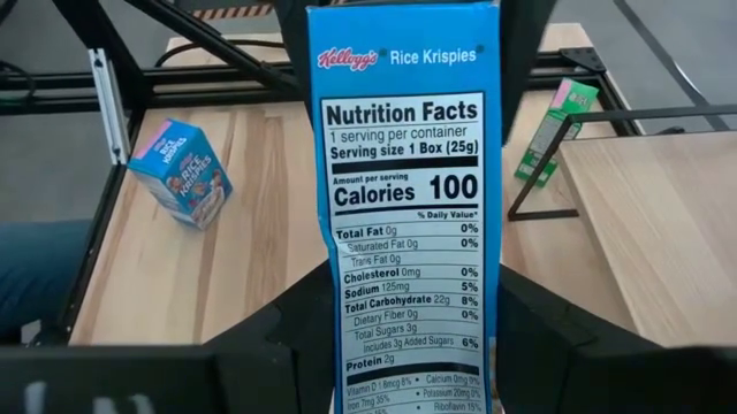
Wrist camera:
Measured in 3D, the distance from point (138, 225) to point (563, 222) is 55.7 cm.
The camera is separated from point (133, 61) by 53.8 cm.
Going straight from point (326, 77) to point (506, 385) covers 8.0 cm.
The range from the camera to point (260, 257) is 46.1 cm.
